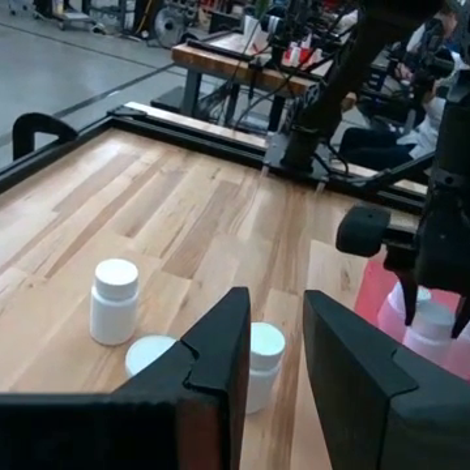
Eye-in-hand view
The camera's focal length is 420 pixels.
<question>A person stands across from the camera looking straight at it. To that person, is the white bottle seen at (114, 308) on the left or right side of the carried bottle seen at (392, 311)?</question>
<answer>right</answer>
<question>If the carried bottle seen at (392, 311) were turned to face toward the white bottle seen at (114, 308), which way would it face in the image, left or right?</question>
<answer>left</answer>
